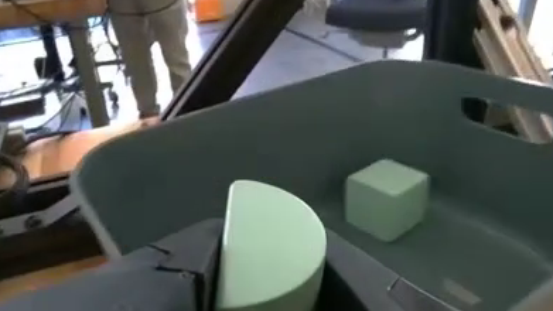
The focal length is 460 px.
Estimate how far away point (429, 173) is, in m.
0.260
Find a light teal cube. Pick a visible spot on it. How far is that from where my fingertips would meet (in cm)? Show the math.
Where the fingertips would meet: at (259, 244), depth: about 11.0 cm
Light teal cube: at (386, 188), depth: about 23.8 cm
Forward = object depth - fingertip depth = 23.8 - 11.0 = 12.8 cm
Right of the fingertips: about 7.8 cm
Down from the fingertips: about -0.6 cm
Total distance = sqrt(forward^2 + right^2 + down^2) = sqrt(12.8^2 + 7.8^2 + (-0.6)^2) = 15.0 cm
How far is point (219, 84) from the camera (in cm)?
23.7
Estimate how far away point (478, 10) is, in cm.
26.1
